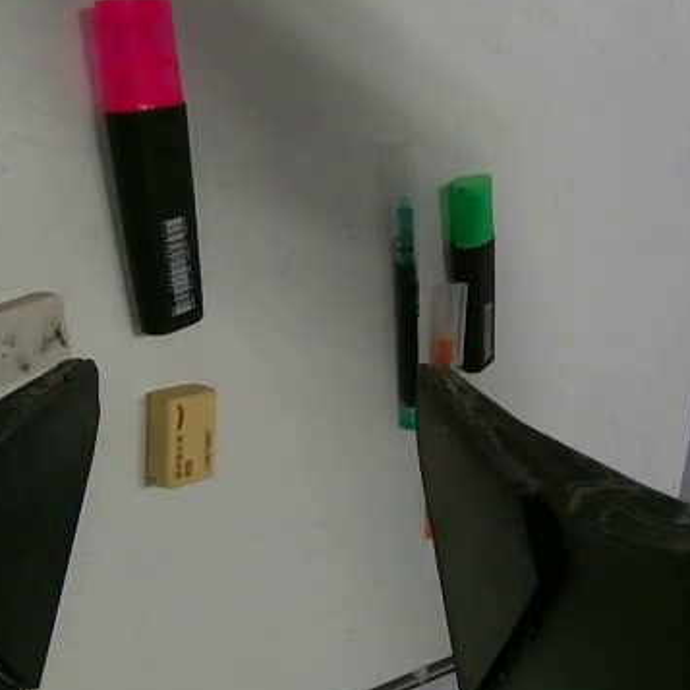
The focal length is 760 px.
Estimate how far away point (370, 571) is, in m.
0.38
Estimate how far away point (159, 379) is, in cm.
26.4
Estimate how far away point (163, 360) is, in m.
0.26
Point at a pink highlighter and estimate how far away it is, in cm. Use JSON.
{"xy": [130, 33], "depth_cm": 22.2}
